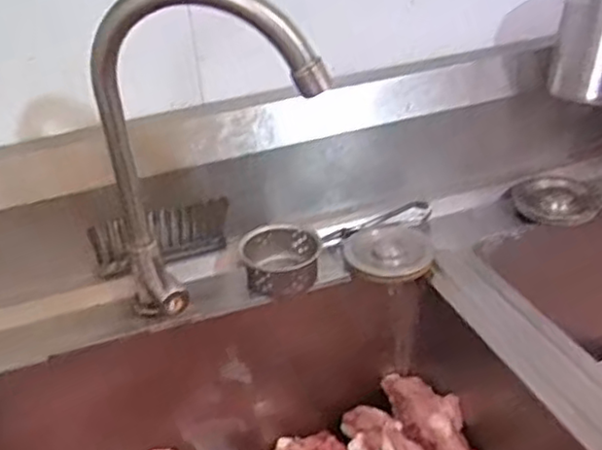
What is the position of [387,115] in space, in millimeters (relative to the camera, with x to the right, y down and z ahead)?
(84, -107, 685)

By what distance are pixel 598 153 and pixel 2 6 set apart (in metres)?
0.621

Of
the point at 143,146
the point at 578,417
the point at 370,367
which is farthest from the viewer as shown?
the point at 370,367

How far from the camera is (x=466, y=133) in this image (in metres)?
0.749

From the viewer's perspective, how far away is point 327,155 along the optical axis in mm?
707

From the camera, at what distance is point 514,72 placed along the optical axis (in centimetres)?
72.5

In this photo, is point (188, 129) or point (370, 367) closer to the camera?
point (188, 129)

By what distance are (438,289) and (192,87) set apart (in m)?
0.291

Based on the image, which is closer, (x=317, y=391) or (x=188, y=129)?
(x=188, y=129)

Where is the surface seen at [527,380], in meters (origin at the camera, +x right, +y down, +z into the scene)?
(0.170, 0.117, 0.518)

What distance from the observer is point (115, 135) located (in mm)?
511

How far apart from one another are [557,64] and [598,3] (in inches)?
2.52

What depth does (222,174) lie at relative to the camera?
27.60 inches

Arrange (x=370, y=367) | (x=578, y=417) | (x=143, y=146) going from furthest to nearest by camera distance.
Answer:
1. (x=370, y=367)
2. (x=143, y=146)
3. (x=578, y=417)

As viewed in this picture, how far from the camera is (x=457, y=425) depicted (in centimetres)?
63.4

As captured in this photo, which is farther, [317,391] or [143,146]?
[317,391]

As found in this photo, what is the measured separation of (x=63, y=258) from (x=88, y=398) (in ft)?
0.459

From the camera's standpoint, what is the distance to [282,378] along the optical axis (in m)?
0.729

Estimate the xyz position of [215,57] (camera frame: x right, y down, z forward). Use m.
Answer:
(-0.077, -0.150, 0.626)

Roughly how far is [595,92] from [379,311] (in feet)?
0.959

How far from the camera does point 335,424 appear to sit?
28.94 inches

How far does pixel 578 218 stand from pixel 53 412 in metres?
0.556

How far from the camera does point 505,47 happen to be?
72.0 centimetres
